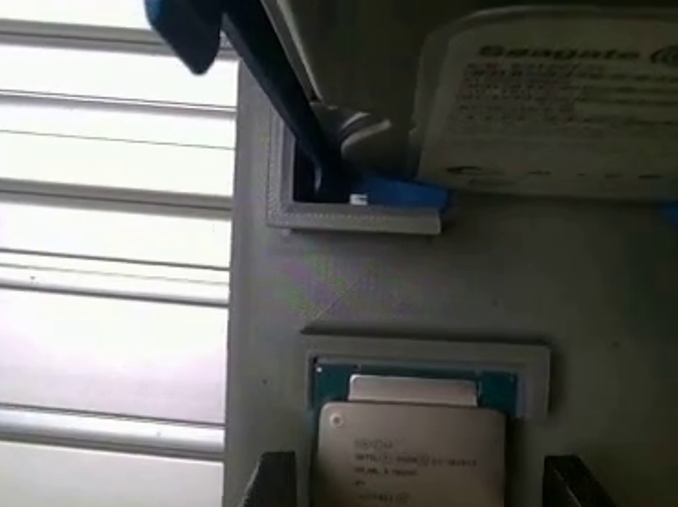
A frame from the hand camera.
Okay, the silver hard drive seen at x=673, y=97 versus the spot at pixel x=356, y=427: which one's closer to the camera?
the silver hard drive seen at x=673, y=97
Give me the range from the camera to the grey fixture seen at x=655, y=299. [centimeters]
approx. 16.6cm
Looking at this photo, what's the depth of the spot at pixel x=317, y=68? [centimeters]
approx. 6.7cm
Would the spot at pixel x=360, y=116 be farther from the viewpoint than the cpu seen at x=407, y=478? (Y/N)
N
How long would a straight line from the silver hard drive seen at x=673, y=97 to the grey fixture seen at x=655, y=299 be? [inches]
approx. 4.2in
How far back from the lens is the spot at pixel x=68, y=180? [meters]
approx. 0.184m
